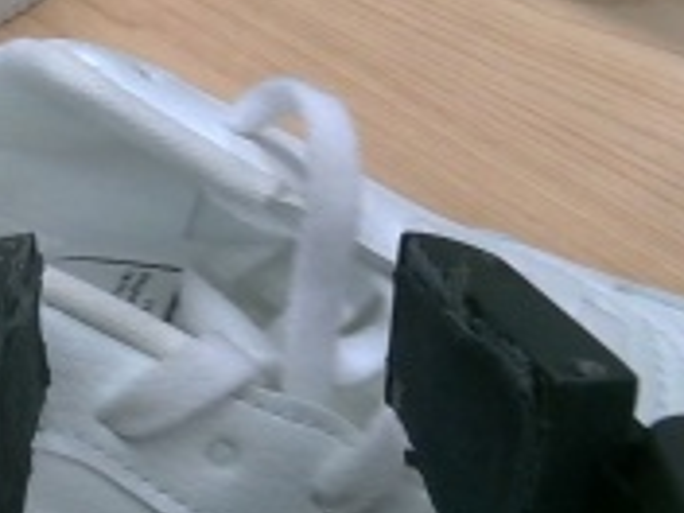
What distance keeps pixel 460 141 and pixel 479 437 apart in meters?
0.17

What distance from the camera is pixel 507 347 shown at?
0.08 meters

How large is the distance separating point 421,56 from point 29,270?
0.19 m

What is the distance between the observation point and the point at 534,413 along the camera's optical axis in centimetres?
7.6

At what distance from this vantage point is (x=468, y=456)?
0.280 ft

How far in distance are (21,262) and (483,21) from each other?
20.7cm

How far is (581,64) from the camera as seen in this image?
26.1 cm

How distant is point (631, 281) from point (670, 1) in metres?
0.10

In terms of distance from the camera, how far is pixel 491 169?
24.2 centimetres

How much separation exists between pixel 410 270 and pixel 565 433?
28 millimetres

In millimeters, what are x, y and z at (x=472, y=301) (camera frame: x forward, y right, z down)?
(89, 12, 4)

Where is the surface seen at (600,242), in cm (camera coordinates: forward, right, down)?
(23.2, 6.3, -0.3)

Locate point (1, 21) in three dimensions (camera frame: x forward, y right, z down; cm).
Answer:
(26.2, -11.1, -7.8)

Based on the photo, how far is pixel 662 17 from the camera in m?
0.27

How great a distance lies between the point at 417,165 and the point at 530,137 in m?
0.03

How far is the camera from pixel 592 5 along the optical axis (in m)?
0.27

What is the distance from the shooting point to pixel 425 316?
9.4cm

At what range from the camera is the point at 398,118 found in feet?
0.82
